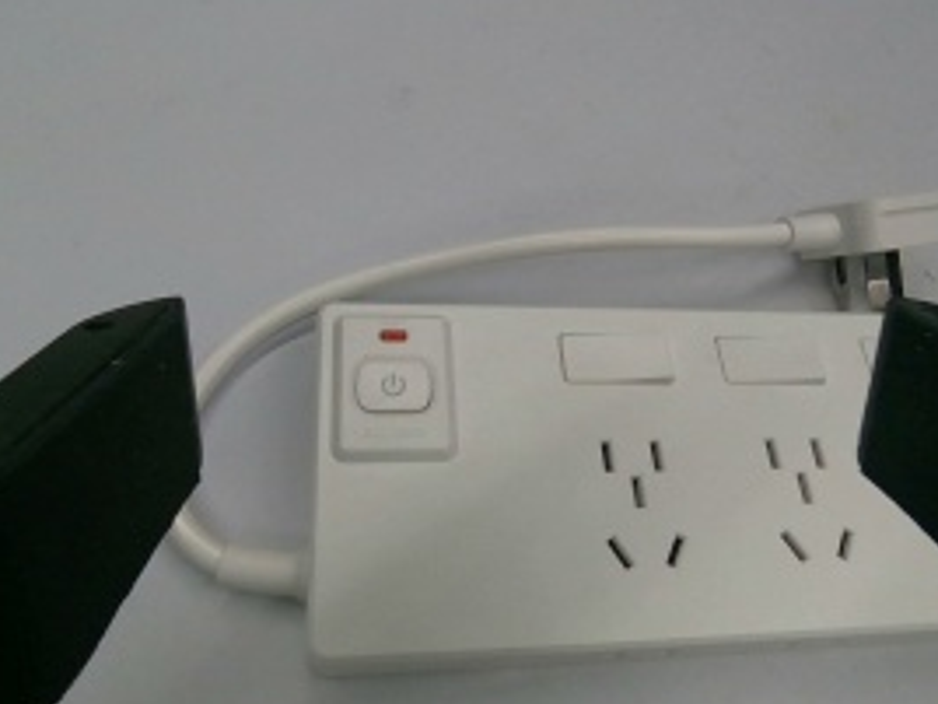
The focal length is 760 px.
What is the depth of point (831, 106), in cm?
29.8
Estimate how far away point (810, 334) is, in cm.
21.3
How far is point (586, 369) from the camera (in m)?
0.195
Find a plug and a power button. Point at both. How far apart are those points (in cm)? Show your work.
Plug: at (859, 232), depth ≈ 22.8 cm
Power button: at (393, 383), depth ≈ 18.3 cm
Offset across the image ≈ 14.1 cm
Depth offset = 22.8 - 18.3 = 4.5 cm
Straight-line distance = √(offset across the image² + depth offset²) = √(14.1² + 4.5²) = 14.8 cm
